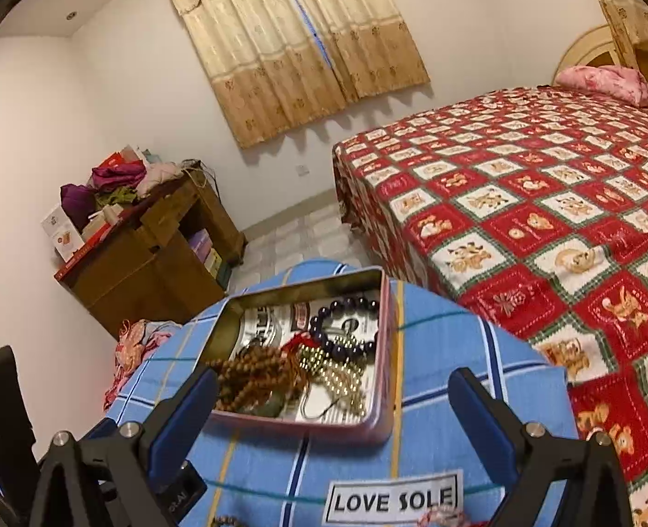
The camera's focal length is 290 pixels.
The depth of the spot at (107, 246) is 94.7 cm.
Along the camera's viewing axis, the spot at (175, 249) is 119.3 cm out.
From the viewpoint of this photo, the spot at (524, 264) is 25.2 cm away.
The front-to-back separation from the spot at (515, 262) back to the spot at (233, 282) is 158.5 cm.
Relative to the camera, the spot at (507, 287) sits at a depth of 24.6 cm.
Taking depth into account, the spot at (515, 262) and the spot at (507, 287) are 3.9 cm apart.
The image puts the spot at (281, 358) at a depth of 23.4 cm.
